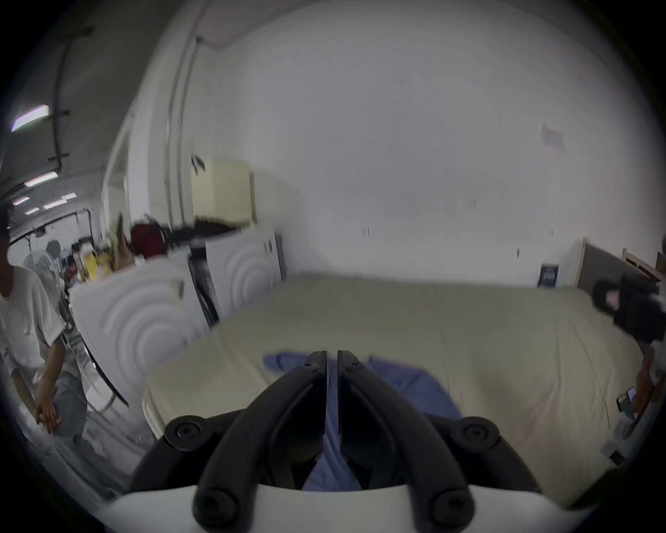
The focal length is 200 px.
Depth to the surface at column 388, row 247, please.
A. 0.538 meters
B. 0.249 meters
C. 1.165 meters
C.
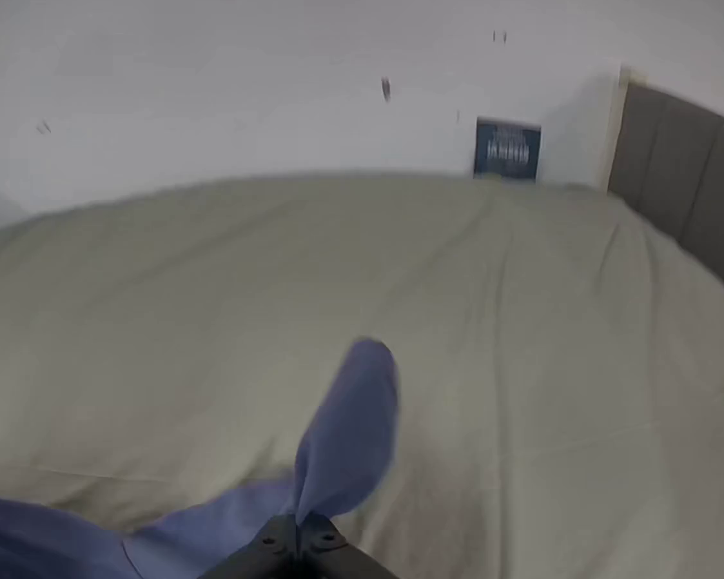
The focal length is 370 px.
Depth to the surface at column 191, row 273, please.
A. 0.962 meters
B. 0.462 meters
B.
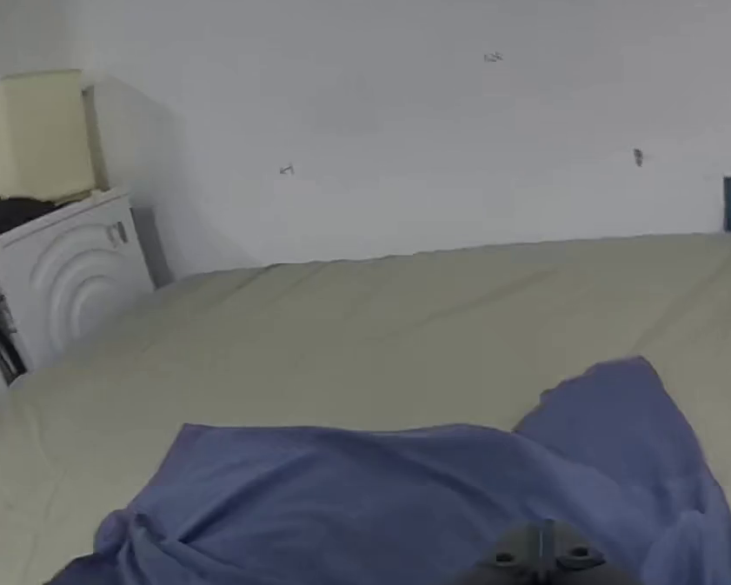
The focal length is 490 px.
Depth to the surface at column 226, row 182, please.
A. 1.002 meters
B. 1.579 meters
B.
